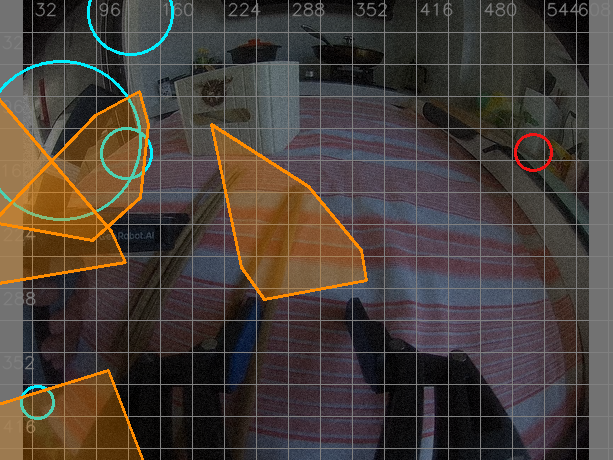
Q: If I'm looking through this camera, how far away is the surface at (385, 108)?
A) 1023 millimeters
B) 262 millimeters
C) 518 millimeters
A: C
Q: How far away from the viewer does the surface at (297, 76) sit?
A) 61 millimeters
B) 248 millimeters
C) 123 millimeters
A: B
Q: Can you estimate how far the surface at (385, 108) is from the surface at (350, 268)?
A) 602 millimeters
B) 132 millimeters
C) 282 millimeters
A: A
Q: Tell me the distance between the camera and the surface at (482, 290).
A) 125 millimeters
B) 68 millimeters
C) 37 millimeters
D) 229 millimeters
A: A
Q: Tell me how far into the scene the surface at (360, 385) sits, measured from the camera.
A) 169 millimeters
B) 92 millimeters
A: B
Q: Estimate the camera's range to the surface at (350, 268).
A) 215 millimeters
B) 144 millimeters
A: B
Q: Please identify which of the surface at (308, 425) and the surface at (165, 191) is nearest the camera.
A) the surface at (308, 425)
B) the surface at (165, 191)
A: A
